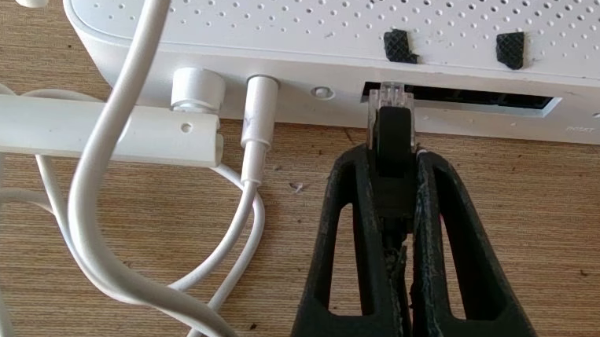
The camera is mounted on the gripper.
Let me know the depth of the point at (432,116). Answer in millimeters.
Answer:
151 millimeters
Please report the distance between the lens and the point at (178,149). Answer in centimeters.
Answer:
12.9 centimeters
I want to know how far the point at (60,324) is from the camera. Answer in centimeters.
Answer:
13.6 centimeters
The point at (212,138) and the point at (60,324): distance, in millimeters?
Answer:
63 millimeters
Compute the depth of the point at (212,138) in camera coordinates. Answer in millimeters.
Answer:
130 millimeters
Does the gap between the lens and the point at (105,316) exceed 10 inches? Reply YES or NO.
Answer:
NO
